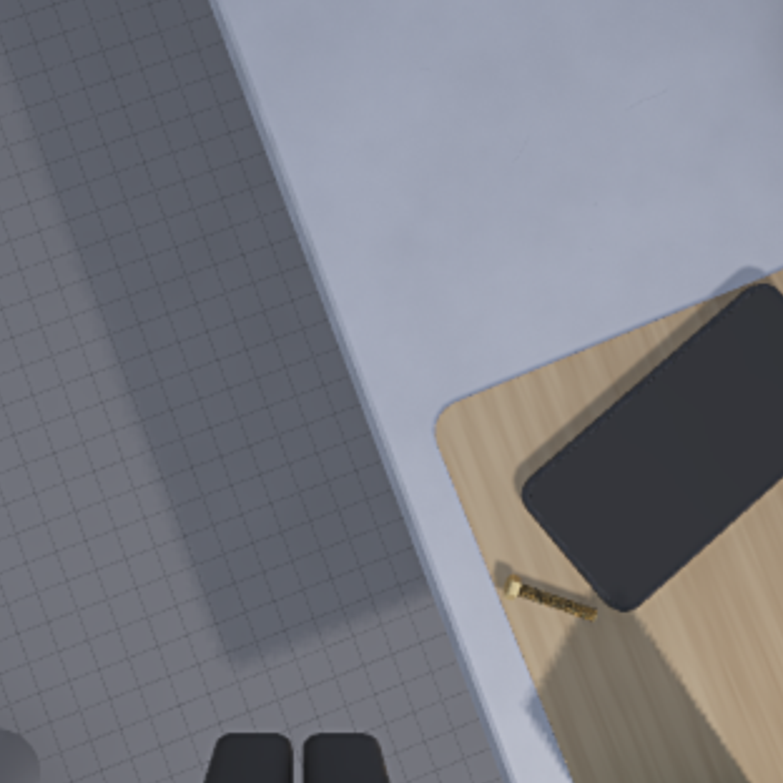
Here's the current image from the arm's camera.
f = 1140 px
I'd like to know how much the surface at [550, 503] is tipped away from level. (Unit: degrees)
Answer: 1 deg
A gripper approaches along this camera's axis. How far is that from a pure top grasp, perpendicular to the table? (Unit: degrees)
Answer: 9 deg
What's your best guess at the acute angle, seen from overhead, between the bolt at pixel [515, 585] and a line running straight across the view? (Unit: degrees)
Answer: 19 deg
